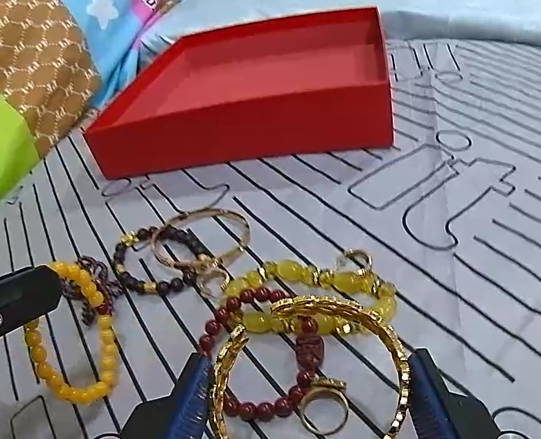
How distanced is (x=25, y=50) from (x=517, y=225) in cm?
53.1

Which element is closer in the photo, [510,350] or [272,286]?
[510,350]

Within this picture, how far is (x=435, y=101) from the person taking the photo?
1.062 feet

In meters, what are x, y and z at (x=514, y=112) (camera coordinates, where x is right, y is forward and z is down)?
(0.189, 0.293, -0.089)

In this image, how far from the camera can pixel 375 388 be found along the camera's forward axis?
162 millimetres

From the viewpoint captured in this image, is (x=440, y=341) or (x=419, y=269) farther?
(x=419, y=269)

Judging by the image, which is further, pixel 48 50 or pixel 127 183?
pixel 48 50

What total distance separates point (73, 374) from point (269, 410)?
0.11 meters

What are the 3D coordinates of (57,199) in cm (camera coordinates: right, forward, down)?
(-18.9, 34.8, -2.0)

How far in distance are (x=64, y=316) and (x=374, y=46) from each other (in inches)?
15.93

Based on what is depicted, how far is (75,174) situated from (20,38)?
223mm

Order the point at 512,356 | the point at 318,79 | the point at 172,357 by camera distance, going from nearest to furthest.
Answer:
the point at 512,356
the point at 172,357
the point at 318,79

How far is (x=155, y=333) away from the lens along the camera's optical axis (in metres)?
0.21

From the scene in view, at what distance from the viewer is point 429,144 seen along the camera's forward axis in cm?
27.9

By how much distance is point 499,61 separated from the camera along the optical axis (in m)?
0.37

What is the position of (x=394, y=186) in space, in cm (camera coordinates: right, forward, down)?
(7.5, 25.4, -2.1)

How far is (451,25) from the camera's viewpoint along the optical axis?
0.42 m

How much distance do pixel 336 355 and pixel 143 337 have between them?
10.2 cm

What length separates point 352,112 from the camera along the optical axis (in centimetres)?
26.9

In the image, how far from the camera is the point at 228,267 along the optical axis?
23.6 centimetres

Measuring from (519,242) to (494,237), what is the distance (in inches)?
0.57

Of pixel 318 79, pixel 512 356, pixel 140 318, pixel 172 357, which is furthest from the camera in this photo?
pixel 318 79

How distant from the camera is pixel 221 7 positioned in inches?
23.76
